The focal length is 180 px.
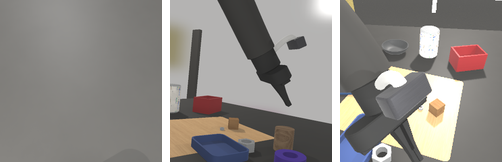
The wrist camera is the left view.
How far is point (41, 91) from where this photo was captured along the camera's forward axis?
0.960ft

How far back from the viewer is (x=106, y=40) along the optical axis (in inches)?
13.51

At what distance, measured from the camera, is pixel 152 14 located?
37.3cm

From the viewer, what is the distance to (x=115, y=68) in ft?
1.002

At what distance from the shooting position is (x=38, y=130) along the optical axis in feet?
0.840

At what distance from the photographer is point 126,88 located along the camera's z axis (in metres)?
0.283

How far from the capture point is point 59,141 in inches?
9.64

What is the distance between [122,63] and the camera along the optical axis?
0.311 meters
